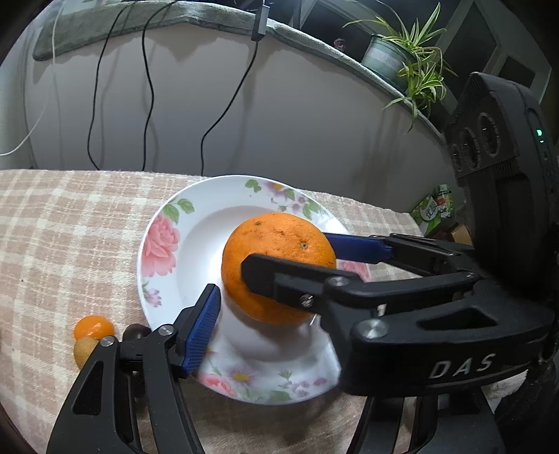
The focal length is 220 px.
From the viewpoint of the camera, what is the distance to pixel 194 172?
1.353 ft

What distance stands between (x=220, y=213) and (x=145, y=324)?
104 millimetres

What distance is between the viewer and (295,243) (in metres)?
0.12

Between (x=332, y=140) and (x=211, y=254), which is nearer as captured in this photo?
(x=211, y=254)

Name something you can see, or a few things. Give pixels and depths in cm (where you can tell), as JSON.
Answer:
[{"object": "potted plant", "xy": [401, 59]}, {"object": "plate", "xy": [195, 244], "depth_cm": 14.9}, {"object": "dark fruit", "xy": [136, 331], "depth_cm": 9.3}, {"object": "orange", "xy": [275, 251]}, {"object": "brownish fruit", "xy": [84, 350]}]

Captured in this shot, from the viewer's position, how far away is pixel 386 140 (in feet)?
1.44

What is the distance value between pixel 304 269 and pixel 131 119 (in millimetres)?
394

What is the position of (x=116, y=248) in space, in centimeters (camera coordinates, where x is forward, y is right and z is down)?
(13.3, -12.3, 1.3)

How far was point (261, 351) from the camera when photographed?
4.89 inches

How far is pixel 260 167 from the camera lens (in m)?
0.45

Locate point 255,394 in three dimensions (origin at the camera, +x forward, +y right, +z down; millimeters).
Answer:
(88, -11, 84)

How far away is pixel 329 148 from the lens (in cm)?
43.7

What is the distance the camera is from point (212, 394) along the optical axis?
102 millimetres

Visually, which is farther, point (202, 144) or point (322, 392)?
point (202, 144)

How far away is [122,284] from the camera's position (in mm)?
121

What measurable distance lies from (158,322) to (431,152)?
71.9 cm

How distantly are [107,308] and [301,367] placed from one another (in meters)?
0.14

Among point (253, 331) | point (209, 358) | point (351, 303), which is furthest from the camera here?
point (253, 331)
